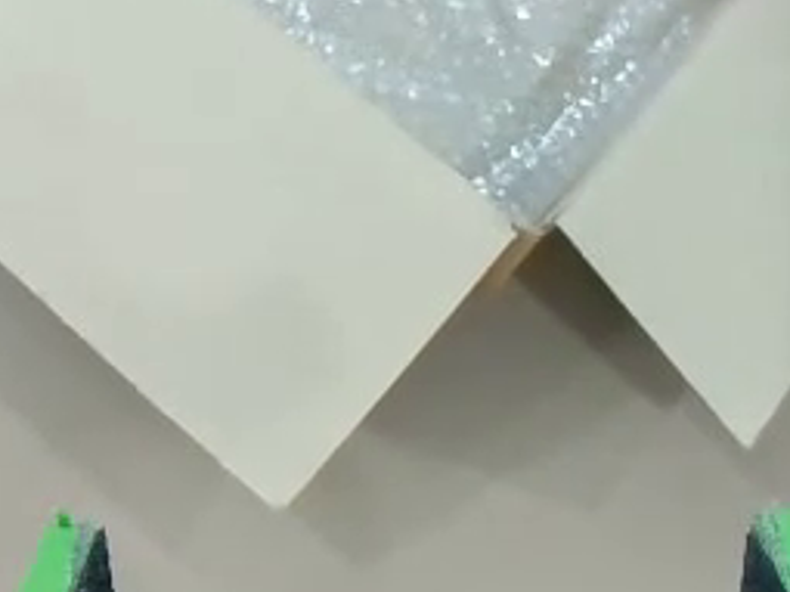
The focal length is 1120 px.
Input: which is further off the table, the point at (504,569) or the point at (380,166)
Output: point at (380,166)
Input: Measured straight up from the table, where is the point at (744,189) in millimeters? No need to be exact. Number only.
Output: 90
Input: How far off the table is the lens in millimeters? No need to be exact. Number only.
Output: 442
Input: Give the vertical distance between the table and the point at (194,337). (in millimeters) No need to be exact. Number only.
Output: 63
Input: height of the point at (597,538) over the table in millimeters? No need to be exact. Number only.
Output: 0
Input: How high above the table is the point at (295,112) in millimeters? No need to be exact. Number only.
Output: 96
